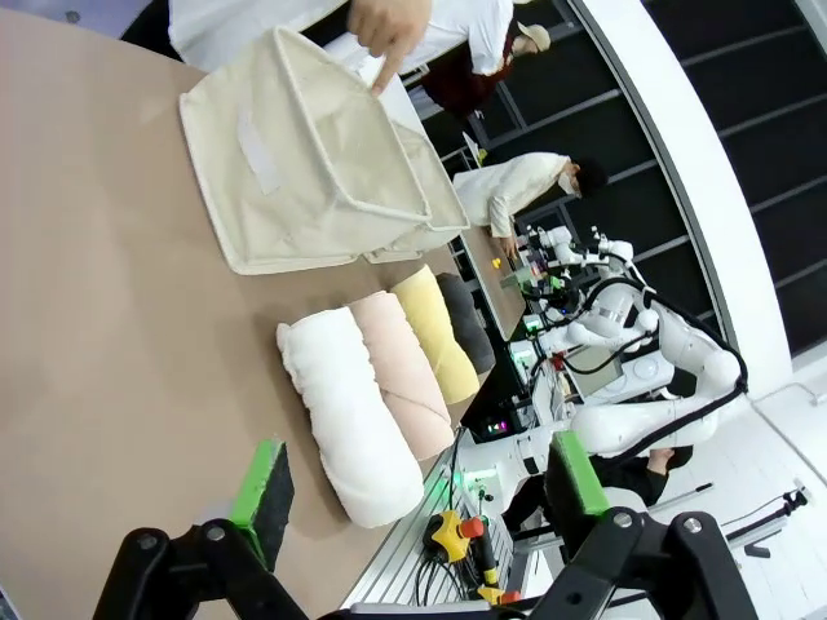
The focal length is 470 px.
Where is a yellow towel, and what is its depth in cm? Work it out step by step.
Pixel: (420, 296)
Opposite edges: (409, 276), (467, 396)
Size in pixels = √((467 - 409)² + (396 - 276)²) = 133 px
Real size ≈ 20.9 cm
Distance from the camera = focal length · real size / size in pixels = 470 · 20.9 / 133 = 73.9 cm
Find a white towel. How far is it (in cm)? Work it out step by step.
Pixel: (368, 464)
Opposite edges: (307, 317), (393, 519)
Size in pixels = √((393 - 307)² + (519 - 317)²) = 220 px
Real size ≈ 20.6 cm
Distance from the camera = focal length · real size / size in pixels = 470 · 20.6 / 220 = 44.0 cm
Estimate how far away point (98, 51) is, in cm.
32.0
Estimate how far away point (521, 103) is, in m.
4.126
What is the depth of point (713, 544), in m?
0.078
